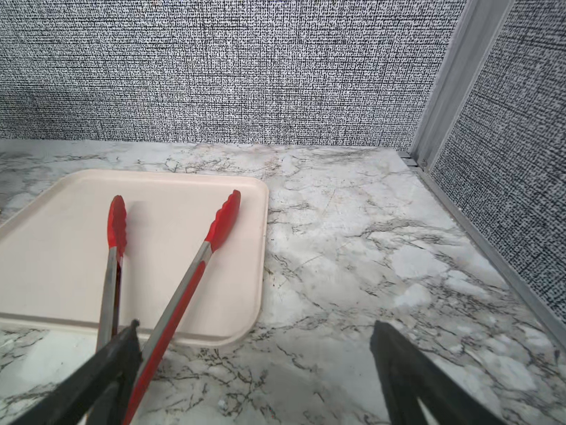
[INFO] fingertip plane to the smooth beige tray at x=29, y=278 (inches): 4.6
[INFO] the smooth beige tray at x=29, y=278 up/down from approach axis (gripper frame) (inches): 3.0 down
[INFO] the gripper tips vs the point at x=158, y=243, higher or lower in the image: lower
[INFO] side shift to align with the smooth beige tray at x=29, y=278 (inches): 8.9 to the left
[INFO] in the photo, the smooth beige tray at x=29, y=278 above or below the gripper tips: above
